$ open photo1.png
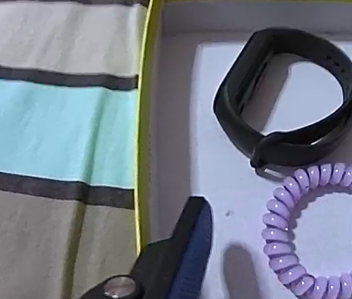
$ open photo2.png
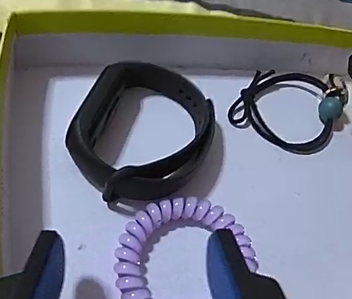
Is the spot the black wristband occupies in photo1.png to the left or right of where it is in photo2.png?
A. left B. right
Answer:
B
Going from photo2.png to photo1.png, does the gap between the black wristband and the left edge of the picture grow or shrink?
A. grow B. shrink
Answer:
A
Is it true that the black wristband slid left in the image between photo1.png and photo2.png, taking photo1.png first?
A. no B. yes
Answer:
B
